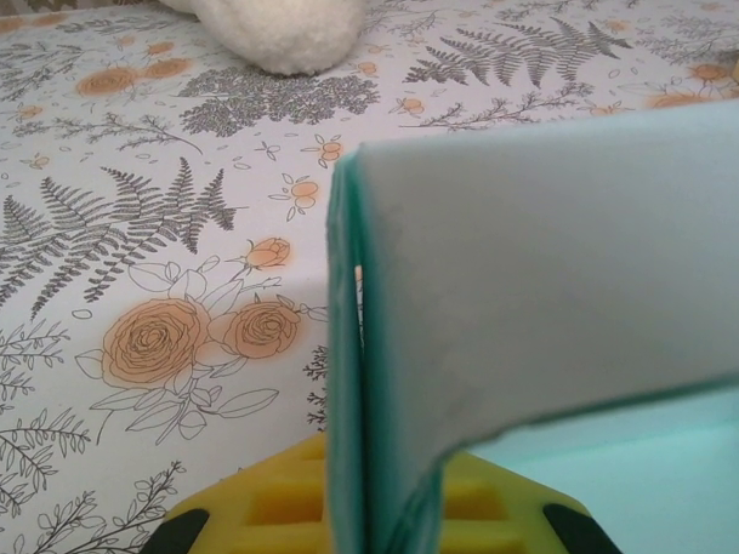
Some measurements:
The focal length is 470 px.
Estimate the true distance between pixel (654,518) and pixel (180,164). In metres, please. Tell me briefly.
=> The vector from pixel (654,518) to pixel (180,164) has a length of 0.252 m.
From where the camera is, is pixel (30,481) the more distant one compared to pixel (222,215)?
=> no
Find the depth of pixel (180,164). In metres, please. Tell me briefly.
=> Relative to the camera, pixel (180,164) sits at a depth of 0.253 m.
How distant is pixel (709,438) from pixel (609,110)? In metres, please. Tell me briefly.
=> The distance of pixel (609,110) from pixel (709,438) is about 0.198 m.
